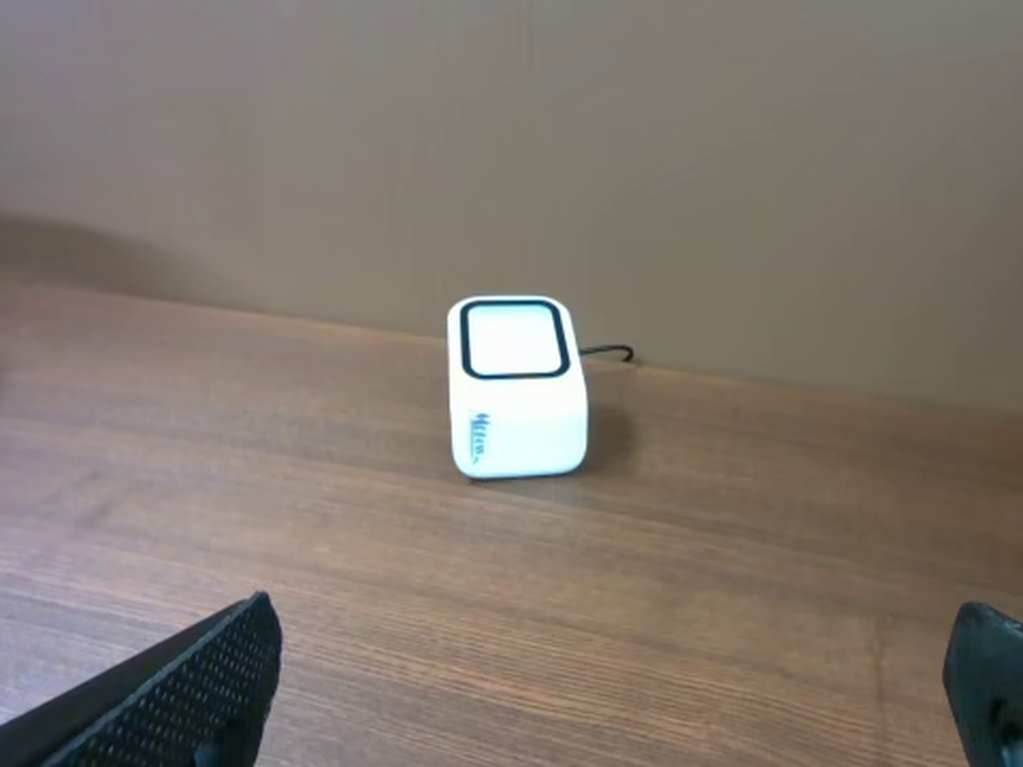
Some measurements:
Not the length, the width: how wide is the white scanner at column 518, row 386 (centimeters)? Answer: 8.7
